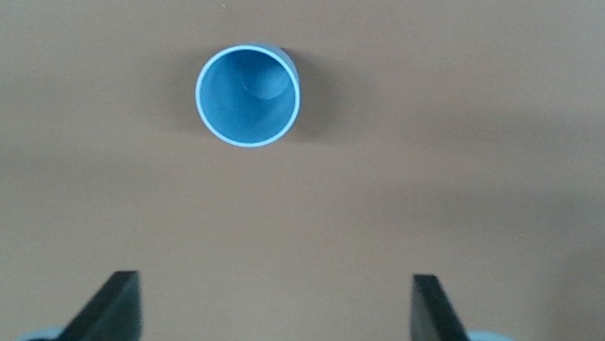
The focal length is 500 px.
Prompt: You're looking through the wrist camera. How would you move to aim straight at the cup at (248, 92)?
a: right 4.9 cm, down 3.6 cm
b: right 4.9 cm, up 3.6 cm
c: left 4.9 cm, down 3.6 cm
d: left 4.9 cm, up 3.6 cm
Response: d: left 4.9 cm, up 3.6 cm

Prompt: How far forward is the cup at (248, 92), measured from the fingertips along where the gripper points?
a: 69.3 cm
b: 22.7 cm
c: 32.9 cm
d: 47.8 cm
Response: c: 32.9 cm

